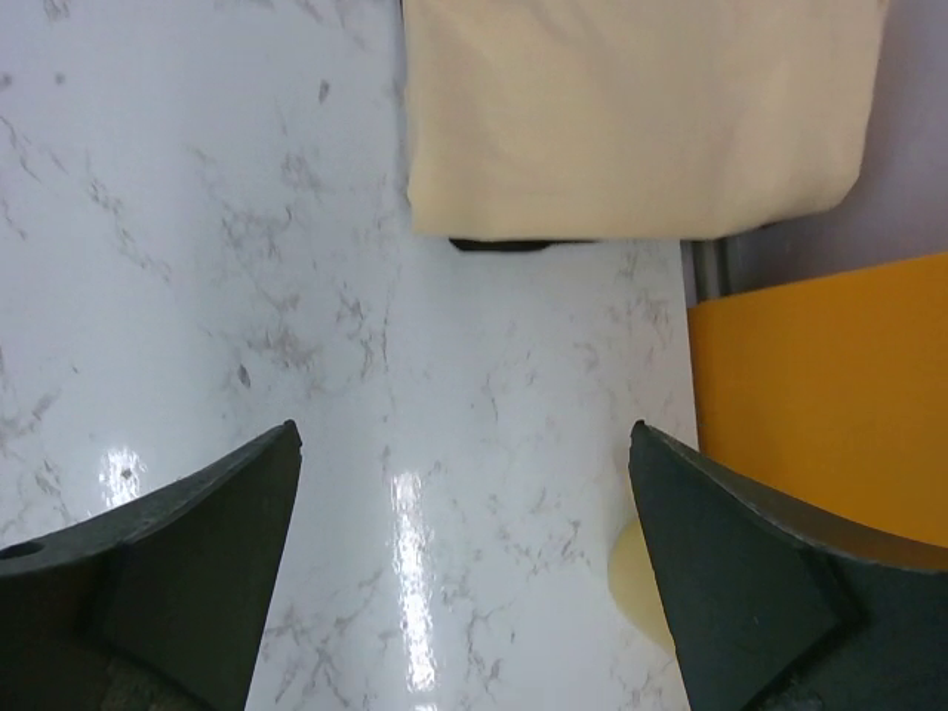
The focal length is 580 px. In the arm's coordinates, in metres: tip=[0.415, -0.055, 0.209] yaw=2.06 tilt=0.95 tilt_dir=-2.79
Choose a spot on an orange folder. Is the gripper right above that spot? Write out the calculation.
Orange folder: pixel (815, 400)
Where the gripper would land: (406, 416)
Offset right in the picture ~ 0.200 m
Offset up in the picture ~ 0.008 m
Picture right, in the arm's axes = (cos(yaw), sin(yaw)) = (cos(2.06), sin(2.06)) = (-0.470, 0.883)
Picture up, in the arm's axes = (-sin(yaw), cos(yaw)) = (-0.883, -0.470)
Move = offset right * picture right + offset up * picture up = 0.200 * (-0.470, 0.883) + 0.008 * (-0.883, -0.470) = (-0.101, 0.173) m
Goal = tip + move = (0.415, -0.055) + (-0.101, 0.173) = (0.314, 0.118) m
Length of the move = sqrt((-0.101)**2 + 0.173**2) = 0.200 m
Lined up (within 0.02 m)? 0.200 >= 0.02, so no
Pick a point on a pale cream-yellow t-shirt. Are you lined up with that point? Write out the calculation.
Pale cream-yellow t-shirt: pixel (622, 119)
Where the gripper would land: (406, 416)
Offset right in the picture ~ 0.107 m
Offset up in the picture ~ 0.156 m
Picture right, in the arm's axes = (cos(yaw), sin(yaw)) = (cos(2.06), sin(2.06)) = (-0.470, 0.883)
Picture up, in the arm's axes = (-sin(yaw), cos(yaw)) = (-0.883, -0.470)
Move = offset right * picture right + offset up * picture up = 0.107 * (-0.470, 0.883) + 0.156 * (-0.883, -0.470) = (-0.188, 0.021) m
Goal = tip + move = (0.415, -0.055) + (-0.188, 0.021) = (0.227, -0.034) m
Length of the move = sqrt((-0.188)**2 + 0.021**2) = 0.189 m
Lined up (within 0.02 m)? 0.189 >= 0.02, so no
